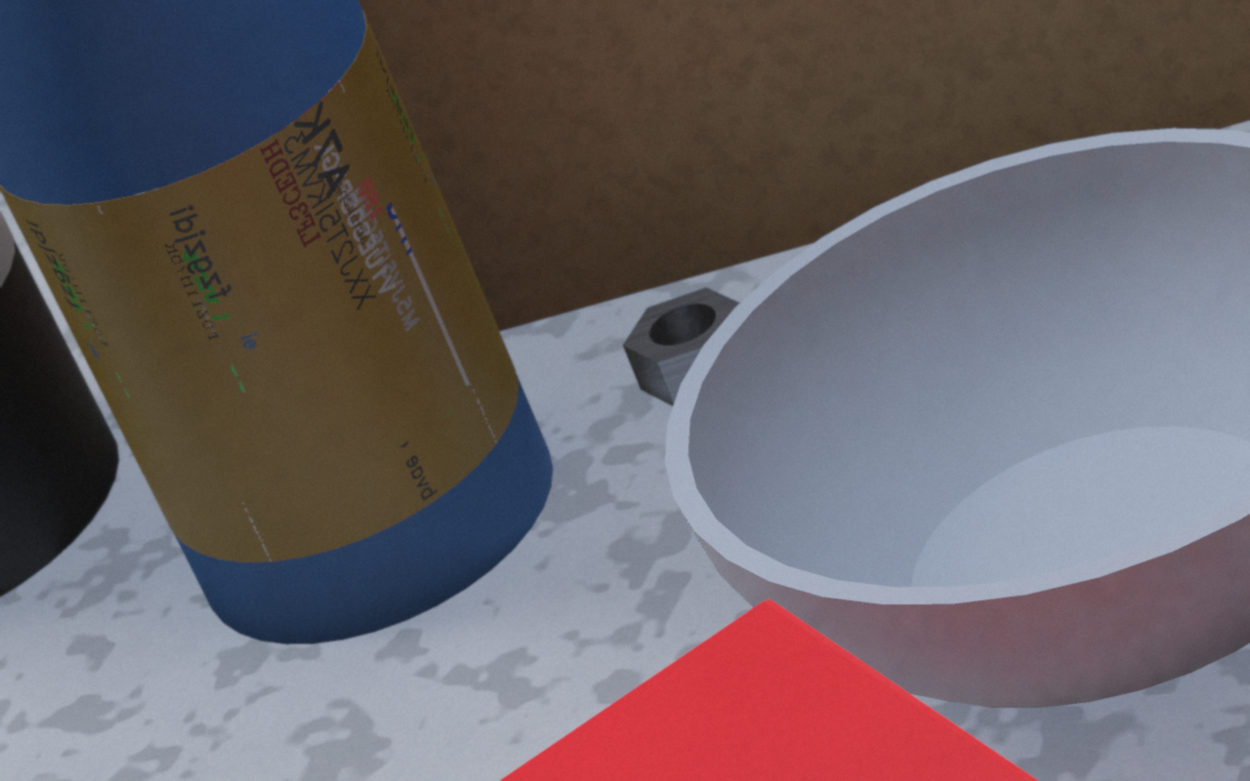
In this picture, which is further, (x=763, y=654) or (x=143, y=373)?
(x=143, y=373)

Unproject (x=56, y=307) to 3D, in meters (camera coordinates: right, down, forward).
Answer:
(-0.097, -0.014, 0.592)

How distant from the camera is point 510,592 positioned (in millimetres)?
477

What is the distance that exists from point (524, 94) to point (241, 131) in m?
0.081

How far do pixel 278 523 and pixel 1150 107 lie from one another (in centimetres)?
14.5

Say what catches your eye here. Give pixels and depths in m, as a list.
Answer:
- bowl (998, 426): 0.457 m

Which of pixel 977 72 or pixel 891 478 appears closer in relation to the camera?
pixel 891 478

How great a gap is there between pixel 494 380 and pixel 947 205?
2.73 inches

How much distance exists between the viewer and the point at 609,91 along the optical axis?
0.512 m

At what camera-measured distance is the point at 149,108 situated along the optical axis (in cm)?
43.5

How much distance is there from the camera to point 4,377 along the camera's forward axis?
0.513 metres

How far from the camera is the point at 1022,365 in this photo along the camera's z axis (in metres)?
0.459

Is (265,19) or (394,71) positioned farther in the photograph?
(394,71)

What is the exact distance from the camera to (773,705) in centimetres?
33.9

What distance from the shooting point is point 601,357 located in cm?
51.9

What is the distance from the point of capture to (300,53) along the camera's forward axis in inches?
17.44

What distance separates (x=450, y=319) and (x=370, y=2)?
0.195 ft

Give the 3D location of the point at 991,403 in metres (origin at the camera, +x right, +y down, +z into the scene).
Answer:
(0.048, 0.002, 0.458)
